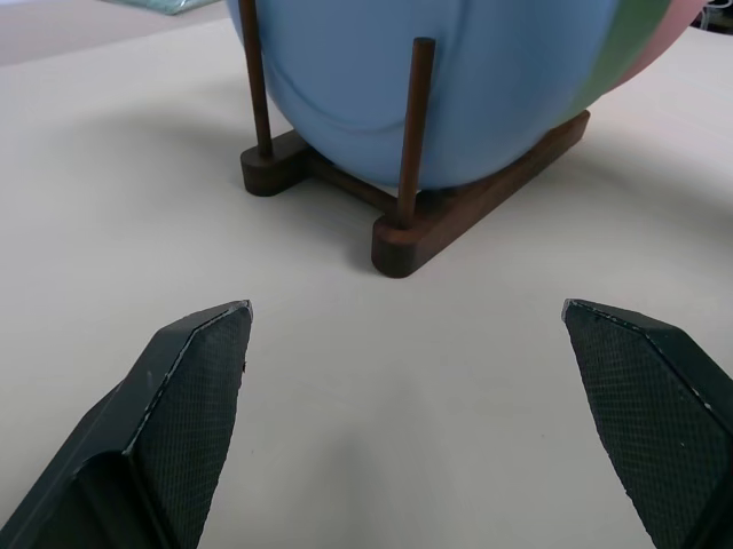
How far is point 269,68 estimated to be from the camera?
0.21 m

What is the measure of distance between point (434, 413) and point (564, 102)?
0.12m

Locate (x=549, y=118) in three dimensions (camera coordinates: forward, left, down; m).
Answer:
(0.162, -0.066, -0.057)

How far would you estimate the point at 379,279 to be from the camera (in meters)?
0.20

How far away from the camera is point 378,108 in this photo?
0.18 metres

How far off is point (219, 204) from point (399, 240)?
0.341ft

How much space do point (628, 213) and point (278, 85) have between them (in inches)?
7.78

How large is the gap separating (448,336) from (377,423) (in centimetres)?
4.9

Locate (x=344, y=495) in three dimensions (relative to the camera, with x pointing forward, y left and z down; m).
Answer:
(0.130, 0.006, 0.063)

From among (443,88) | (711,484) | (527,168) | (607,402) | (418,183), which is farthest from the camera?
(527,168)

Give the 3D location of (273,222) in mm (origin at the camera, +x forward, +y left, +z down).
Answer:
(229, 47, -28)

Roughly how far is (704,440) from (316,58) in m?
0.18

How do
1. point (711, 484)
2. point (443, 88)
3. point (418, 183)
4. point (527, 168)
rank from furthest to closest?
point (527, 168) → point (418, 183) → point (443, 88) → point (711, 484)

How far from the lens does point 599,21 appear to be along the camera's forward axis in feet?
0.44

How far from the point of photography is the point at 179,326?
7.8cm

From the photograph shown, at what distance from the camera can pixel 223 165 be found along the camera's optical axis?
0.27 meters

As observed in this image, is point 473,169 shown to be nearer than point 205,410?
No

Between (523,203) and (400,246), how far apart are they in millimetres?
98

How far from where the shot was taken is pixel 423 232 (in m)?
0.20

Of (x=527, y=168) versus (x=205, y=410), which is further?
(x=527, y=168)

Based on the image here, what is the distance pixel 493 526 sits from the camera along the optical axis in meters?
0.12

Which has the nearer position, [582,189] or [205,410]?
[205,410]

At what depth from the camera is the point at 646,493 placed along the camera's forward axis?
0.240 feet
